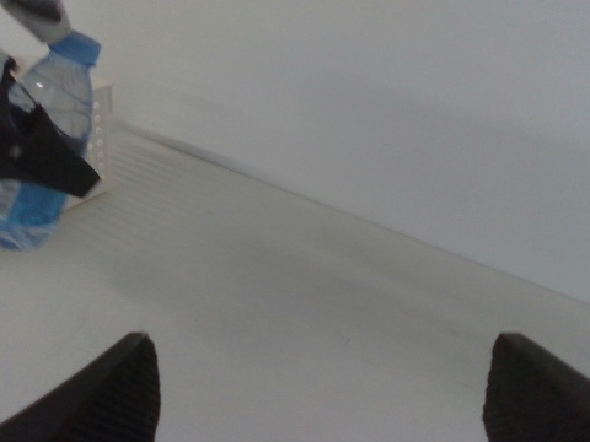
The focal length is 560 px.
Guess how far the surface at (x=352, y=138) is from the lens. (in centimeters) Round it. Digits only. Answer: 68
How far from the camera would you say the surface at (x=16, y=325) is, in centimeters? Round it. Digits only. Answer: 51
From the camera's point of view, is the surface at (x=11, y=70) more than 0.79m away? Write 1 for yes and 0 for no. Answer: 0
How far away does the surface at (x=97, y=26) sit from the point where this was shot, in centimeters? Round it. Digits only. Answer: 85
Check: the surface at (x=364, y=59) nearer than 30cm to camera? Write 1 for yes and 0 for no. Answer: 0
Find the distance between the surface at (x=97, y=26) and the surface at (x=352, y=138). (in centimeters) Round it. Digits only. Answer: 45
